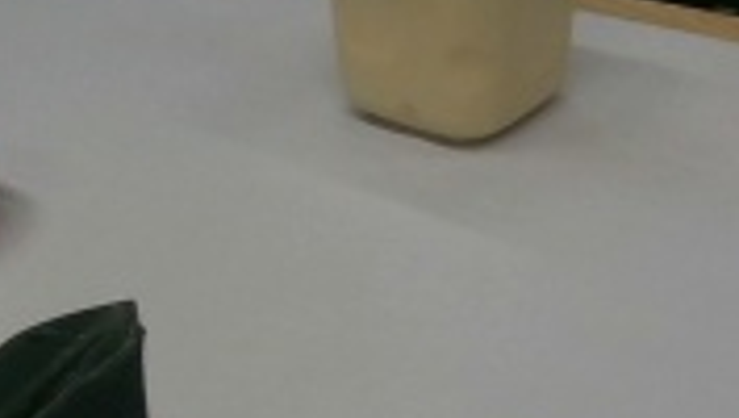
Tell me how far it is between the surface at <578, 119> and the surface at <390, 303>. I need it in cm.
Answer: 15.0
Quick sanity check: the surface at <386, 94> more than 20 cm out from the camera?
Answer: Yes.
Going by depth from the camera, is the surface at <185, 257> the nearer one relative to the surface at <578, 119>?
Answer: Yes.
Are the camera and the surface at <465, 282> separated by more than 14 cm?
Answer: Yes.
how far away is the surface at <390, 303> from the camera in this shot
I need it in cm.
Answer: 28.8
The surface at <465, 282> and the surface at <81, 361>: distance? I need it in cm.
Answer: 22.0
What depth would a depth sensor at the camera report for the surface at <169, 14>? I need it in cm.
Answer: 53.7
